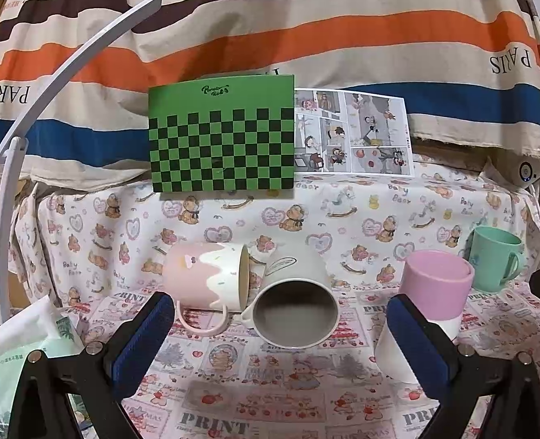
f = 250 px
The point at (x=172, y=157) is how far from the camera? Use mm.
About 275 mm.
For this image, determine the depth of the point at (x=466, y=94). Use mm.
About 289 mm.
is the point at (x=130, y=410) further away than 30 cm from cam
No.
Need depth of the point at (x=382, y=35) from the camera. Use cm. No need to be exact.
About 34 cm.
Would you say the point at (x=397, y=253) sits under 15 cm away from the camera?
No.
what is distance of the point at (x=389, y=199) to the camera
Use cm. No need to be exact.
About 30 cm.
